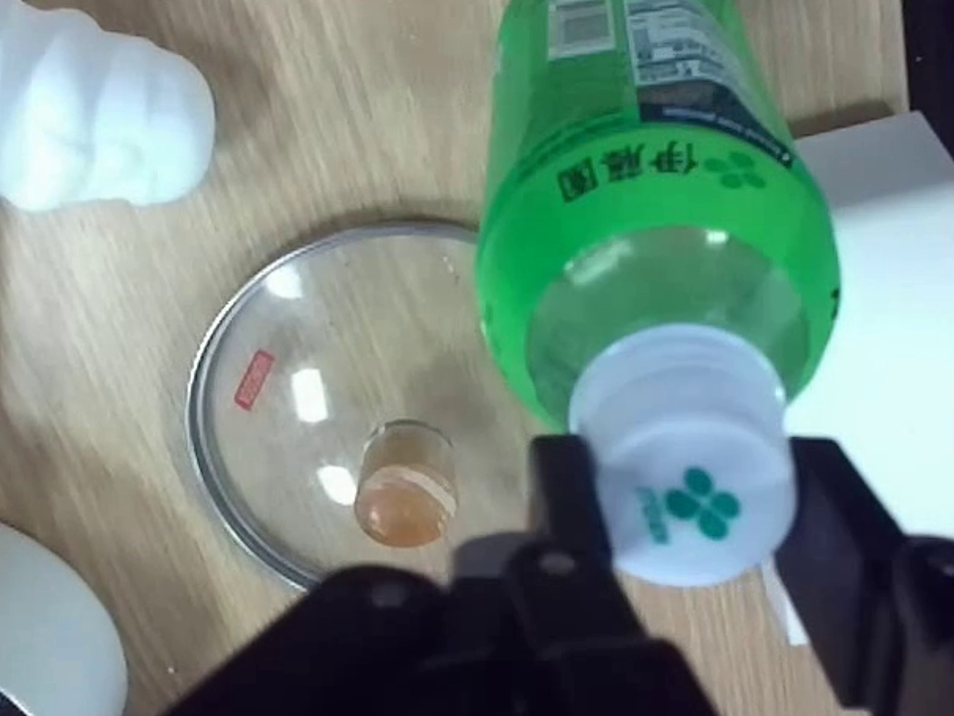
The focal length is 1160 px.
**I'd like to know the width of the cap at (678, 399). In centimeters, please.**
2.7 cm

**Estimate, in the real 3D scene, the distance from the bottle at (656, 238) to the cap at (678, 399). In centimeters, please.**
3.2 cm

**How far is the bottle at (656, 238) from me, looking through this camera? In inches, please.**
6.9 in

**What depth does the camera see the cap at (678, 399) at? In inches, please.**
6.1 in

